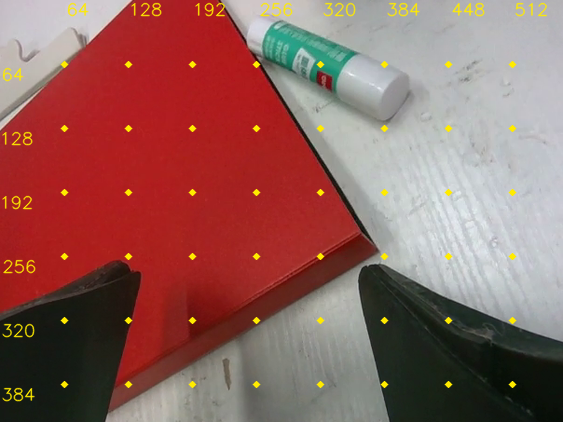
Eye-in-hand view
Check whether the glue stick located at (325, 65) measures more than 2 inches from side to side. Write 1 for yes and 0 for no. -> 0
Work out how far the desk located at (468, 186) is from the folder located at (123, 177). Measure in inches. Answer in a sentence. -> A straight line from the desk located at (468, 186) to the folder located at (123, 177) would be 6.4 inches long.
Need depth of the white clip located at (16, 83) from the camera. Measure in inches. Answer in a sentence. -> The white clip located at (16, 83) appears at a camera distance of 12.8 inches.
